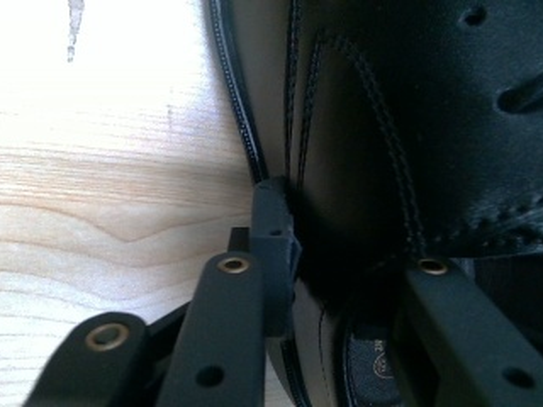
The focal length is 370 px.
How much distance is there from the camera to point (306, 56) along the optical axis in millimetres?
88

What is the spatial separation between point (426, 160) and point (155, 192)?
0.347ft

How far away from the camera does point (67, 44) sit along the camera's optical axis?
0.428 ft

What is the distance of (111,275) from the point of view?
0.479 feet

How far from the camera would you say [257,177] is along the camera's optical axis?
0.145 metres

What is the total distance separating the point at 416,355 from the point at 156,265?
107 millimetres

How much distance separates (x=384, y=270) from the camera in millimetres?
78

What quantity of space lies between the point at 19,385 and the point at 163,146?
4.41 inches

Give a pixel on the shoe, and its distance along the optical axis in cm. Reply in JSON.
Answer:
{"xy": [440, 128], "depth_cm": 6.9}

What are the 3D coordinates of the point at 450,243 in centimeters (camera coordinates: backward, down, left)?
(-7.1, 0.8, -3.5)

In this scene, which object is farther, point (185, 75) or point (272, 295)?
point (185, 75)

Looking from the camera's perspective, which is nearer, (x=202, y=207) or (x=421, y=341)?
(x=421, y=341)

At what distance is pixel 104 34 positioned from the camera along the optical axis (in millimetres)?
132

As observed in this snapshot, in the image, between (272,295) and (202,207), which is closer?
(272,295)

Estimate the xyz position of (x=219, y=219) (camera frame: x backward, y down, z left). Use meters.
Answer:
(-0.151, 0.007, 0.021)

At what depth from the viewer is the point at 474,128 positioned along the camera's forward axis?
6.7 centimetres

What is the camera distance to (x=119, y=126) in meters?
0.138

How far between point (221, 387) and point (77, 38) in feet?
0.437
